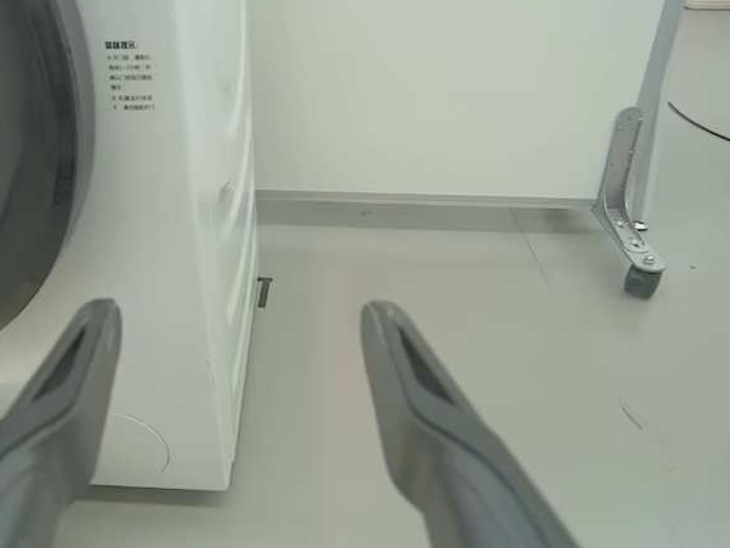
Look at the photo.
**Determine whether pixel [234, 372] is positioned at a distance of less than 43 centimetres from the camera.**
no

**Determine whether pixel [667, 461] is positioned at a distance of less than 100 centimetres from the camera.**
yes

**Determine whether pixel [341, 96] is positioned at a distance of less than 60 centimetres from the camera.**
no

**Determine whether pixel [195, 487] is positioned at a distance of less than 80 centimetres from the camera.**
yes

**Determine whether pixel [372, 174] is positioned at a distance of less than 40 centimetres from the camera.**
no

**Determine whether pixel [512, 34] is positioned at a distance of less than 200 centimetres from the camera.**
yes

